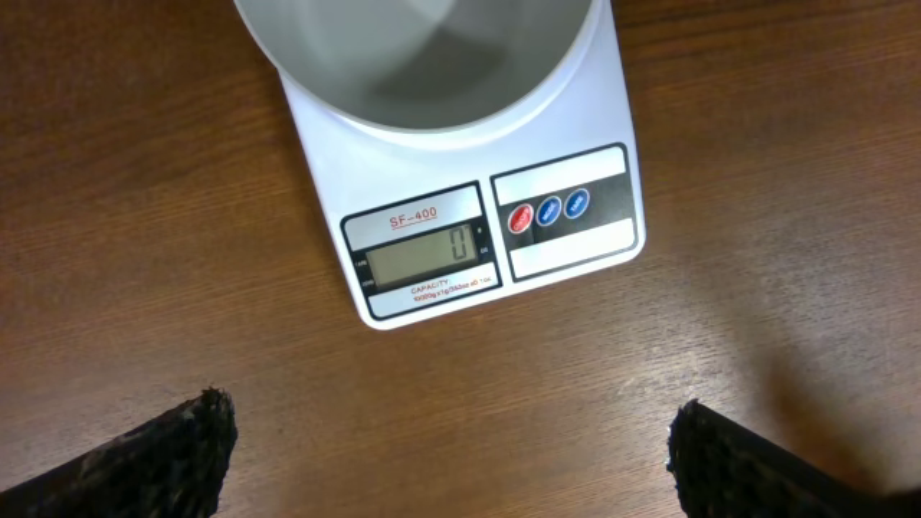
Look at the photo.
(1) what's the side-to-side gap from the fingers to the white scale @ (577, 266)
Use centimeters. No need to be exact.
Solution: Right: 6 cm.
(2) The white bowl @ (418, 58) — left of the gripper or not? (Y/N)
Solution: Y.
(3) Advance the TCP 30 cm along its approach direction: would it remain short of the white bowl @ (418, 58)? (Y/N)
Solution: N.
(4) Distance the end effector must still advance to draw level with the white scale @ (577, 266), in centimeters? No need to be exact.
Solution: 14 cm.
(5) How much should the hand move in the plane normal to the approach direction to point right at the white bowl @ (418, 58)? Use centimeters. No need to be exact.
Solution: Left: 2 cm and up: 6 cm.
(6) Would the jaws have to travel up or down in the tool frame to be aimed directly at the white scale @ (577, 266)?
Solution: Down.
